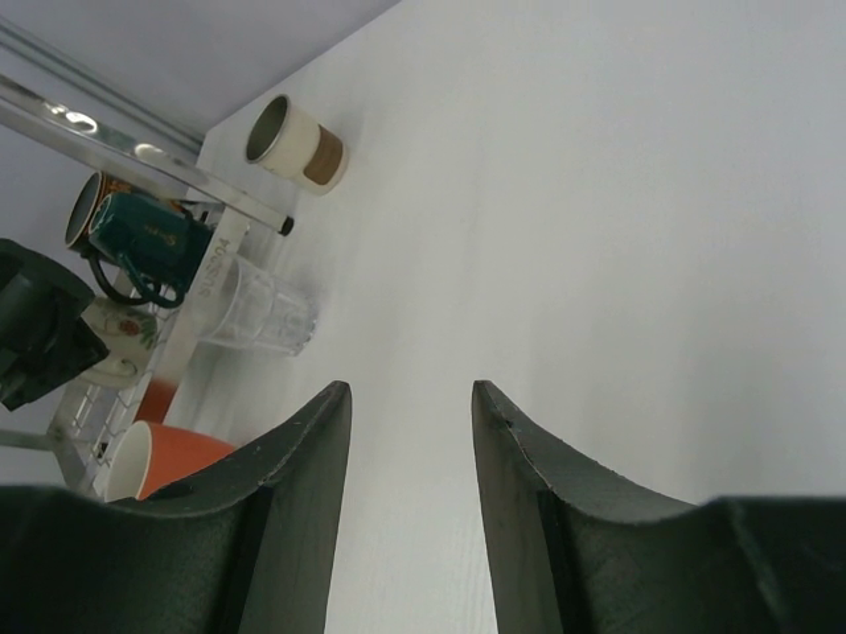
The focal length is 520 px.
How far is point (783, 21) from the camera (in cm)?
28.3
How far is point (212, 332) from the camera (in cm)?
46.1
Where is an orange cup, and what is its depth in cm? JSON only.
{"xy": [156, 455], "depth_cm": 41.1}
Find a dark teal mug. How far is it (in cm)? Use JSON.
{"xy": [160, 245], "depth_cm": 54.3}
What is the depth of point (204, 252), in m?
0.576
